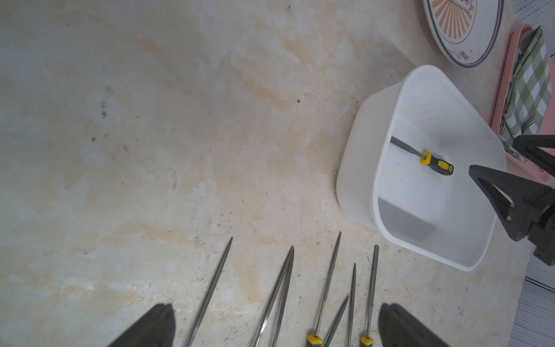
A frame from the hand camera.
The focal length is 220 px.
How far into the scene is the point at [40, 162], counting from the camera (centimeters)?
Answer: 14 centimeters
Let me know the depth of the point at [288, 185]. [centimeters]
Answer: 23 centimeters
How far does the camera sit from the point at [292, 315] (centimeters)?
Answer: 24 centimeters
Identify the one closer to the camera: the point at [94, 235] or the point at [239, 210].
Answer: The point at [94, 235]
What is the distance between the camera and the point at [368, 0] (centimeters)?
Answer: 26 centimeters
